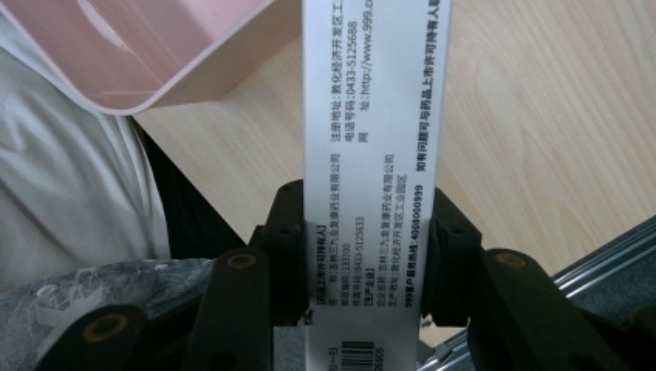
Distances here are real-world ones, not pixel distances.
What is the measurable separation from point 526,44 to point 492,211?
0.142 m

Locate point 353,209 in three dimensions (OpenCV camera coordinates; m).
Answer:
(0.006, 0.006, 0.080)

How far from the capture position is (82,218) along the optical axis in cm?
29.9

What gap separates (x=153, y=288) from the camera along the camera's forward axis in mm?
328

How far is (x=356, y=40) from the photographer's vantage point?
0.070 metres

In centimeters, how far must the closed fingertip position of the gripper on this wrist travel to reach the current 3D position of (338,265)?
3.0

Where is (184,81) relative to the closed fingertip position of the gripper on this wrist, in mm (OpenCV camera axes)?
(-77, -58, 48)

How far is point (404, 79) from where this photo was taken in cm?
7.2

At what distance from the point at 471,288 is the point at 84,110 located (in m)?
0.365

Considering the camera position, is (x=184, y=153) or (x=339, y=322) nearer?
(x=339, y=322)

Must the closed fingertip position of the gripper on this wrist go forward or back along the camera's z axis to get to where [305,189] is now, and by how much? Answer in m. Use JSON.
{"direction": "back", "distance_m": 0.032}

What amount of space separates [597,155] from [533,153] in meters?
0.057

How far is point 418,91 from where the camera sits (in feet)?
0.239

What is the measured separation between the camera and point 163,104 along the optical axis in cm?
17.0

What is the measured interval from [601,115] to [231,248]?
0.376 metres

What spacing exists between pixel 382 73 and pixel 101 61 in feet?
0.610

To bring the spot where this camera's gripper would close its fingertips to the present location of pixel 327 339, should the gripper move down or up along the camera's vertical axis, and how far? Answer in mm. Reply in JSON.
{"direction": "down", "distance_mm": 34}

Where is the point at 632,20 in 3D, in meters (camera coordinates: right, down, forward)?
(0.240, -0.130, 0.264)

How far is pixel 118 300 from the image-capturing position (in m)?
0.301

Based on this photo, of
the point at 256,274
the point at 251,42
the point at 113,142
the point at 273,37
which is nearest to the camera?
the point at 256,274

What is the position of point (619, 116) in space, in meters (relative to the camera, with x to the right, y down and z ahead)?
(0.249, -0.059, 0.283)

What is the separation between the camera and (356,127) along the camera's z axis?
0.075 metres

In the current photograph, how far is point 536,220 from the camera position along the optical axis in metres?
0.308

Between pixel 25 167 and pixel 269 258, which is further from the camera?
pixel 25 167

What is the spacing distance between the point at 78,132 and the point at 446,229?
0.344 metres

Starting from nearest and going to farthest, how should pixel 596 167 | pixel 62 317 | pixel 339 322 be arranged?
pixel 339 322 < pixel 62 317 < pixel 596 167

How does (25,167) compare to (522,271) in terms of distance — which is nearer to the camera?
(522,271)
